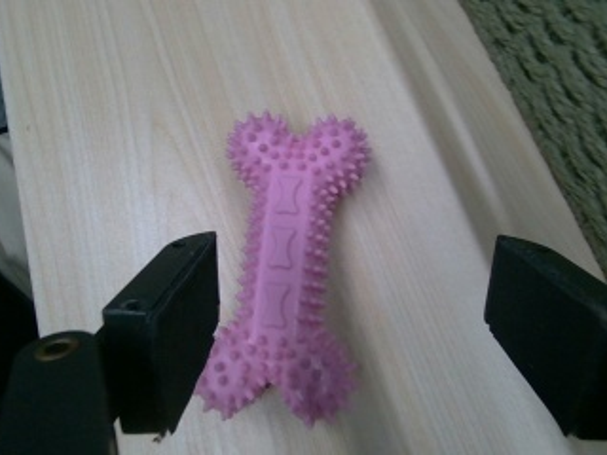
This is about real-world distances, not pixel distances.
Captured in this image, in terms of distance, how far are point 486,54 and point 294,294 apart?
0.155 meters

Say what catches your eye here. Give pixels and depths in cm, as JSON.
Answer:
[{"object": "pink spiky bone-shaped toy", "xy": [285, 272], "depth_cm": 14.8}]

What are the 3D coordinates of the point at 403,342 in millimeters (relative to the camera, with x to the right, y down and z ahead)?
(40, 46, 165)

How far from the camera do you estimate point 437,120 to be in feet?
0.631

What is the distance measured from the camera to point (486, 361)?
0.161 meters

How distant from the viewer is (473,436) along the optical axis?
0.502 feet

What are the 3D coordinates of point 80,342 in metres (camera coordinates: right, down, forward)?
(-0.035, 0.018, 0.066)

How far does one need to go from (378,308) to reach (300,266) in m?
0.043

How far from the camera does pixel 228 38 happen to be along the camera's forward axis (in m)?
0.213

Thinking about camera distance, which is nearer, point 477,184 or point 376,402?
point 376,402

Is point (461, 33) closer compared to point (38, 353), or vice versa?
point (38, 353)

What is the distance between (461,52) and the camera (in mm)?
202

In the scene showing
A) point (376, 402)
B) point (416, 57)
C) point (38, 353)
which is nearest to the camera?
point (38, 353)

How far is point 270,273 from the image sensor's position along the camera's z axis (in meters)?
0.148

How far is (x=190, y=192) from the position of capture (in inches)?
7.47

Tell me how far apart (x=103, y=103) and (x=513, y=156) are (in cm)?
19.8

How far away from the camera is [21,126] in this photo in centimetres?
20.5
